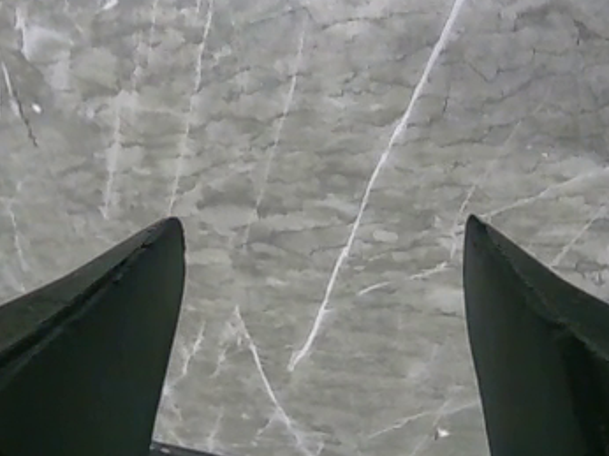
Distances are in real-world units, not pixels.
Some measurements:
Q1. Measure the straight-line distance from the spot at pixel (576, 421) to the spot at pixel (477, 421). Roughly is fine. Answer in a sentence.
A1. A string stretched from the spot at pixel (576, 421) to the spot at pixel (477, 421) would measure 281 mm.

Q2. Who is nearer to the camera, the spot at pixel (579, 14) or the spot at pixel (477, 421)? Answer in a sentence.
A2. In the depth comparison of the spot at pixel (579, 14) and the spot at pixel (477, 421), the closer one is the spot at pixel (579, 14).

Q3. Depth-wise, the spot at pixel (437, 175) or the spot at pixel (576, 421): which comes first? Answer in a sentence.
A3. Looking at the spot at pixel (437, 175) and the spot at pixel (576, 421), what sits nearer the lens is the spot at pixel (576, 421).

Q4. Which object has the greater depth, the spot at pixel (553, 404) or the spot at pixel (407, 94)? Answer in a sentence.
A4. Of the spot at pixel (553, 404) and the spot at pixel (407, 94), the more remote from the camera is the spot at pixel (407, 94).

